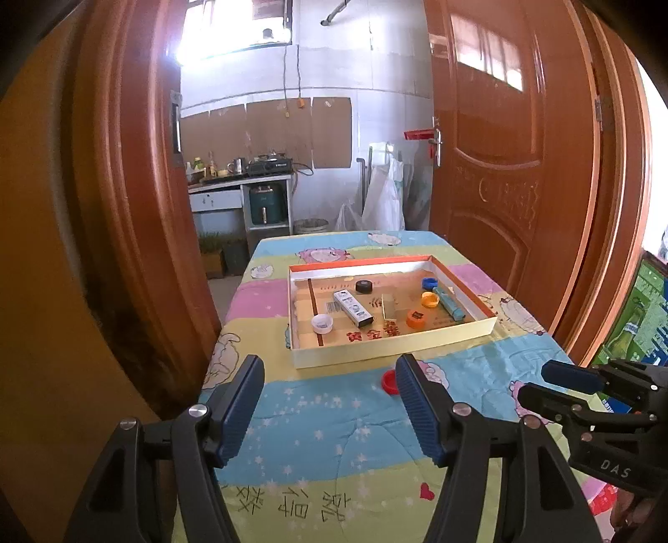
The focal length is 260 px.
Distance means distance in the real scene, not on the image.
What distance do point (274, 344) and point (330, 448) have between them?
6.57 inches

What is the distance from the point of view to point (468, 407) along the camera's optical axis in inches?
2.90

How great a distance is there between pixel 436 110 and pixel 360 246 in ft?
2.86

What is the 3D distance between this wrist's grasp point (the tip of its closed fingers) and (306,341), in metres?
0.22

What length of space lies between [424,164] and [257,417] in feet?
5.74

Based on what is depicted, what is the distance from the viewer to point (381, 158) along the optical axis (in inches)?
79.42

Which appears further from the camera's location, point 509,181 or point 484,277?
point 509,181

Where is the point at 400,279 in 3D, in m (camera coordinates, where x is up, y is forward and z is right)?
(0.024, 0.480, 0.131)

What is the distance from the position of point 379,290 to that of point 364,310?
0.08 metres

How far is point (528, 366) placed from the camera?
0.894 ft

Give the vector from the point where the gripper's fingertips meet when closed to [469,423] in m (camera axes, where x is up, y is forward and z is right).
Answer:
(-0.007, -0.065, 0.044)

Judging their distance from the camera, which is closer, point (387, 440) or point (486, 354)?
point (387, 440)

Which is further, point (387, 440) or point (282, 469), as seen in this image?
point (387, 440)

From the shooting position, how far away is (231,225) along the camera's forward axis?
193.3 centimetres

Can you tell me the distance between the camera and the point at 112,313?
0.19m

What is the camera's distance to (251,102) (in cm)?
164.7

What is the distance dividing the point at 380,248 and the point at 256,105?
6.370ft

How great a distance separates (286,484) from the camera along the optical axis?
177 millimetres

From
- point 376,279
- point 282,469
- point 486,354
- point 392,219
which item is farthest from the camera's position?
point 392,219

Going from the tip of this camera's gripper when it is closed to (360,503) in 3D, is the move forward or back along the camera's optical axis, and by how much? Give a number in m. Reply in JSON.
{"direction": "forward", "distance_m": 0.032}

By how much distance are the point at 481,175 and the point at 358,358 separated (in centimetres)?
84.8

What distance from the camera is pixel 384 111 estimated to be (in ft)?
5.92

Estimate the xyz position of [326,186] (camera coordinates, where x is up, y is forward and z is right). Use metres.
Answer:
(0.896, 2.053, -0.045)

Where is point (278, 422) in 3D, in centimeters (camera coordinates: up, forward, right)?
(-13.4, 23.6, -5.4)

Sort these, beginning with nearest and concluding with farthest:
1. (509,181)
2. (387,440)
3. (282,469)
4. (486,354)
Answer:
(282,469), (387,440), (486,354), (509,181)

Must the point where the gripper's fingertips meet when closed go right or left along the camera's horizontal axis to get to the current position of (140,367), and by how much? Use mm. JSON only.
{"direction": "left", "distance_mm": 183}

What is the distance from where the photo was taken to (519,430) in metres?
0.06
